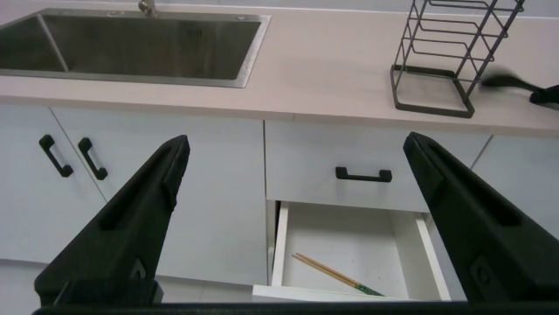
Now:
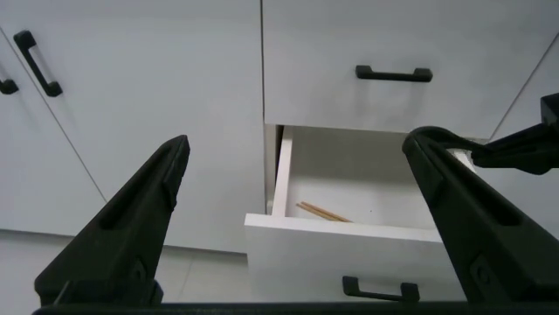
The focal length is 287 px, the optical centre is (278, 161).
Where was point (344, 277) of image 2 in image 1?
out of view
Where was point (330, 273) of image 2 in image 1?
out of view
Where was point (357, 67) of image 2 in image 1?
[336, 168]
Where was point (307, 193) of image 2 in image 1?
[301, 244]
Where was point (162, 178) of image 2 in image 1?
on the gripper
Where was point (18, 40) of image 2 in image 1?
[80, 144]
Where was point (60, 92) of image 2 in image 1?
[106, 175]
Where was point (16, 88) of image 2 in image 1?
[71, 171]
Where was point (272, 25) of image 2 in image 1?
[273, 143]
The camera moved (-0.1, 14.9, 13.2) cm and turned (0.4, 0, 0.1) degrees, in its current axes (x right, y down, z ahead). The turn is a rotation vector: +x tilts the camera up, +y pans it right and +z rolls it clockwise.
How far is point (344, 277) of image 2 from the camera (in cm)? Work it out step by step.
Match in image 1: out of view, so can't triangulate
Estimated depth ≈ 39.9 cm
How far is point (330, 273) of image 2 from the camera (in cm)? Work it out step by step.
Match in image 1: out of view, so can't triangulate
Estimated depth ≈ 39.8 cm
